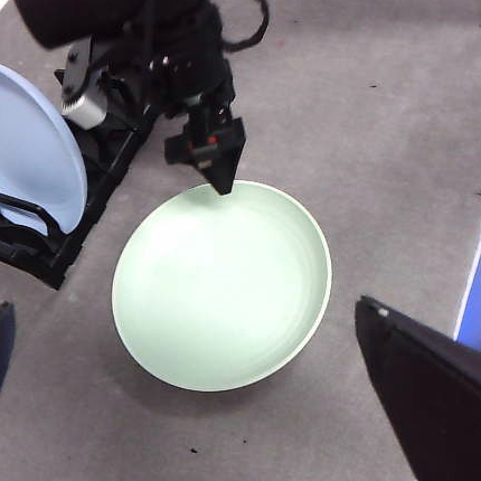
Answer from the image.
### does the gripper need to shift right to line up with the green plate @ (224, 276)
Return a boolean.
true

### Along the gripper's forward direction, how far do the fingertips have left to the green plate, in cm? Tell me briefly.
Estimated 30.6 cm.

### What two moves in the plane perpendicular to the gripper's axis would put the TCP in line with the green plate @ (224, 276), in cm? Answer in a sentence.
It's 3.5 cm to the right and 14.8 cm down.

